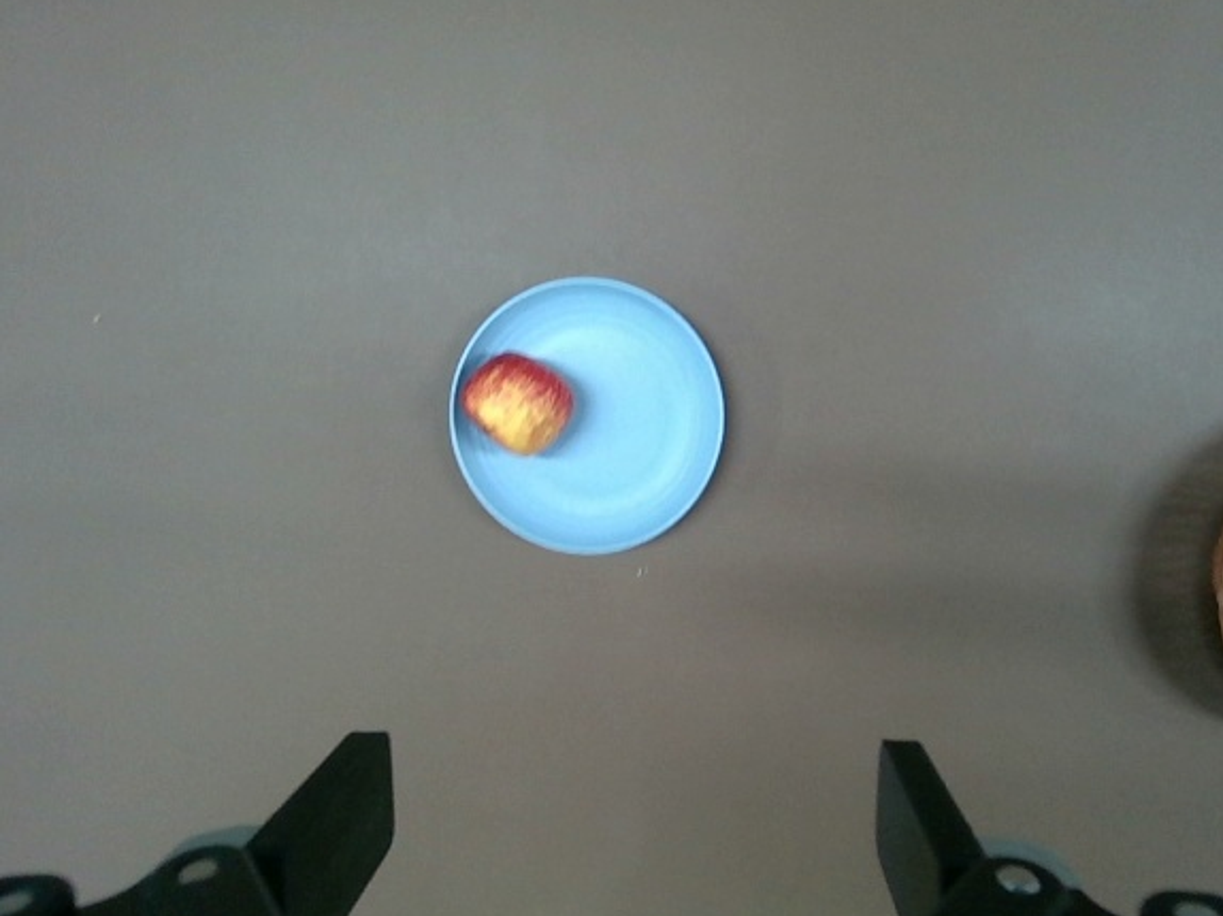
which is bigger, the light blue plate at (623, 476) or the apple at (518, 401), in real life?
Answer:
The light blue plate.
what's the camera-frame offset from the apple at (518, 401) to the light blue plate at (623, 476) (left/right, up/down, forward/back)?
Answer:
Right by 64mm, down by 50mm and forward by 71mm.
